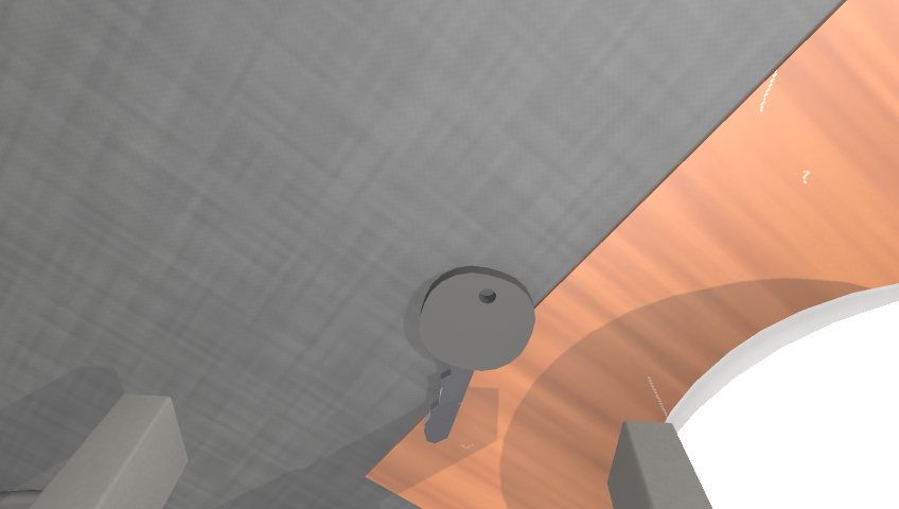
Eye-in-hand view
Question: How much should the hand move in the plane perpendicular to the gripper's axis to point right at the key?
Answer: right: 1.5 cm / up: 0.5 cm

Question: In gripper-forward terms, how far away is the spot at pixel column 538, row 175 from the tips?
Answer: 3.6 cm

Question: Left or right of the claw is the bowl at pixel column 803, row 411?
Answer: right

Question: Is the spot at pixel column 130, row 347 right of the gripper or left of it?
Answer: left

Question: How far away from the viewer does the spot at pixel column 130, row 347 sit?
Answer: 14.5 cm

